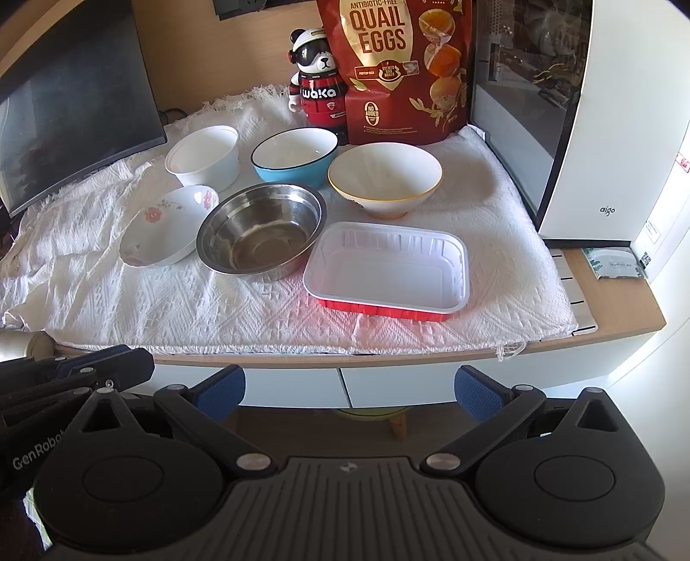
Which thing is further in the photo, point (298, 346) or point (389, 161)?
point (389, 161)

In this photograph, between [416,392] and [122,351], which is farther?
[416,392]

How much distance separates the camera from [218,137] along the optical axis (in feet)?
1.800

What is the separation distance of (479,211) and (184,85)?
0.694 metres

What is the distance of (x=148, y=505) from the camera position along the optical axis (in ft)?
0.123

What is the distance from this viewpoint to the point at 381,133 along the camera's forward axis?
0.549 metres

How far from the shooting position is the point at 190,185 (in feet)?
1.633

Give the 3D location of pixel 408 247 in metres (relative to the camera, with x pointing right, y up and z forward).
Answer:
(0.072, 0.053, 0.394)

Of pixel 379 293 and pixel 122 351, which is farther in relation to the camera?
pixel 379 293

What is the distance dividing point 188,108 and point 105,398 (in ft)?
2.604

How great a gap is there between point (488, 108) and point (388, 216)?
305 millimetres

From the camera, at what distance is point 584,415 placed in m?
0.065

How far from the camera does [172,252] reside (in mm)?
455

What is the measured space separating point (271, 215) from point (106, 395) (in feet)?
1.343

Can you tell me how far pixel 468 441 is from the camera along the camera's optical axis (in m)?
0.062

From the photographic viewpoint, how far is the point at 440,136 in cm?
56.4

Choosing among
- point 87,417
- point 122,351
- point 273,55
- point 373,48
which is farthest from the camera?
point 273,55

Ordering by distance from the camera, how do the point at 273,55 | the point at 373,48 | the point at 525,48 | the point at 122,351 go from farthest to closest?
1. the point at 273,55
2. the point at 373,48
3. the point at 525,48
4. the point at 122,351

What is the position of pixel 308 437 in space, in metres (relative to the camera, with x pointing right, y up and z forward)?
(-0.120, -0.430, 0.877)

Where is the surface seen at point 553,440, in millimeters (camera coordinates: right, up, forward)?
(46, -34, 56)

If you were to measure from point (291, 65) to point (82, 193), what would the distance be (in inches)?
22.87

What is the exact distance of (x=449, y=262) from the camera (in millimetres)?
385
